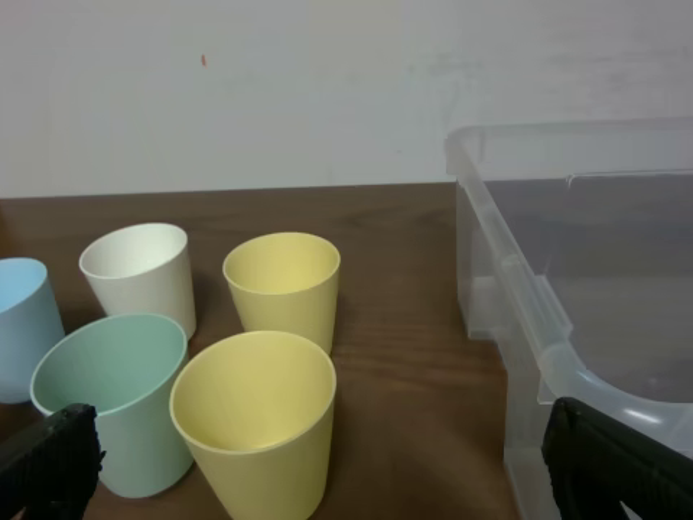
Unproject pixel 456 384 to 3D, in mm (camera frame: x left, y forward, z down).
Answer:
(-73, 321, 84)

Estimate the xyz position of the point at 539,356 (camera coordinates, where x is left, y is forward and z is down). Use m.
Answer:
(-0.061, 0.155, 0.031)

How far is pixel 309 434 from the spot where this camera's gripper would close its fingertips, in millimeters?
112

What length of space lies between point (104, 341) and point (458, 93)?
17.61 inches

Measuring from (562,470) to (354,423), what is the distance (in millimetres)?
229

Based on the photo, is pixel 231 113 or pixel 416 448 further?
pixel 231 113

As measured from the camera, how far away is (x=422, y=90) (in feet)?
1.75

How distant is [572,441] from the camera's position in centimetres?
7.8

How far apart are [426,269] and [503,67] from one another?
251mm

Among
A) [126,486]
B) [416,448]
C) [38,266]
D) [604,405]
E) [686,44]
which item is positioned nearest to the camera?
[604,405]

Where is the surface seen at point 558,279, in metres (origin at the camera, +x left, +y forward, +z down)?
(-0.174, 0.401, 0.016)

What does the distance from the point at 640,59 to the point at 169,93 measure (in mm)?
520

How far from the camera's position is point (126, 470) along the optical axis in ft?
0.77

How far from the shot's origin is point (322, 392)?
23.0 cm

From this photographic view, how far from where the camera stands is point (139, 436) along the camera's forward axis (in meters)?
0.22

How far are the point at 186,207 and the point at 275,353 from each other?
387 mm

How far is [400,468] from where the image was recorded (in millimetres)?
267

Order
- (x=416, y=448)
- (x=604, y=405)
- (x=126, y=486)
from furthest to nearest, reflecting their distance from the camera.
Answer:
(x=416, y=448) > (x=126, y=486) > (x=604, y=405)

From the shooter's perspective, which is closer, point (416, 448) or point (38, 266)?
point (416, 448)

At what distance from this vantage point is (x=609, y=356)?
331 millimetres

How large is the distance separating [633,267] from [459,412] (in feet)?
0.67

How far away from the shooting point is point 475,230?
10.14 inches

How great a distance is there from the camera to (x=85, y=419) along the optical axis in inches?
3.44

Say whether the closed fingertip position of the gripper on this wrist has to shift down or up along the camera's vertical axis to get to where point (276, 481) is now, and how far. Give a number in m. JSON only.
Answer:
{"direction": "down", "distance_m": 0.064}

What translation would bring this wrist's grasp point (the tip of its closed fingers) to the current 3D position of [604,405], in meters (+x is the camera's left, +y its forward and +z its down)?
(-0.081, 0.044, 0.007)

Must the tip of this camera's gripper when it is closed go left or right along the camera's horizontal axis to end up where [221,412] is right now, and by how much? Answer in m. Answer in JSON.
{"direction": "left", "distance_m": 0.058}
